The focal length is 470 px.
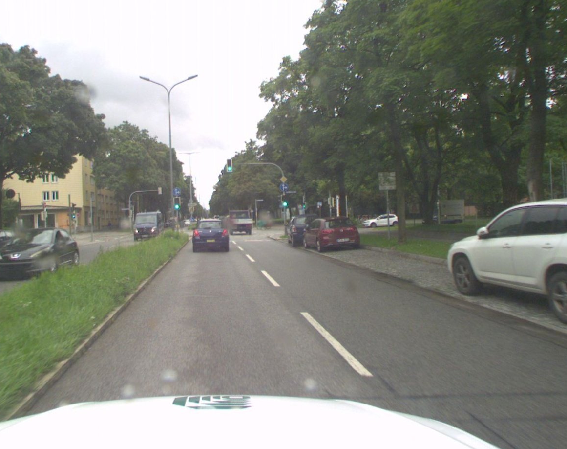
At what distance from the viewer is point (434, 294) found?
982cm

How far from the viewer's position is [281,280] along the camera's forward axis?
461 inches

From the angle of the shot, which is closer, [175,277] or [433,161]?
[175,277]

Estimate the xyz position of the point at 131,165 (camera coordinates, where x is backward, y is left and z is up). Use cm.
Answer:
(-7073, 2408, 908)

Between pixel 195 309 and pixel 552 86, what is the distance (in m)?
9.80

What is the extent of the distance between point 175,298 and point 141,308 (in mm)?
1132

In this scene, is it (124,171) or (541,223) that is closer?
(541,223)

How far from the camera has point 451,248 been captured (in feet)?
33.0

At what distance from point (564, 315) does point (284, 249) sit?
15583 mm

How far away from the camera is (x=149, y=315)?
7.30 m

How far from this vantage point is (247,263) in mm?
15547

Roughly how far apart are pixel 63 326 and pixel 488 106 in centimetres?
2273

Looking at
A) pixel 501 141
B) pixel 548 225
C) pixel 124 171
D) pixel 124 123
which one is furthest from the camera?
pixel 124 123

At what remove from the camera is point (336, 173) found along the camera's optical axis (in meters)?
27.6

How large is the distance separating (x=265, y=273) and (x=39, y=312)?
25.1 ft

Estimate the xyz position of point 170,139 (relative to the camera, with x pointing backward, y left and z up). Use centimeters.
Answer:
(-3060, 772, 557)

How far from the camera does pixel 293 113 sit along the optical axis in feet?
83.1

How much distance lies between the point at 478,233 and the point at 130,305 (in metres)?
6.21

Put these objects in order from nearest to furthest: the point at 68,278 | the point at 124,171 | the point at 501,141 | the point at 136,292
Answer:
the point at 68,278 < the point at 136,292 < the point at 501,141 < the point at 124,171

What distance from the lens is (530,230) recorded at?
25.9 feet

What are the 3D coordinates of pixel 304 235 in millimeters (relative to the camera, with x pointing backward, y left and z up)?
(-23826, -779, -548)

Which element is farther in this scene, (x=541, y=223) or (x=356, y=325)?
(x=541, y=223)

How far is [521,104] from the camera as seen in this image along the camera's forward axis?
23730 mm
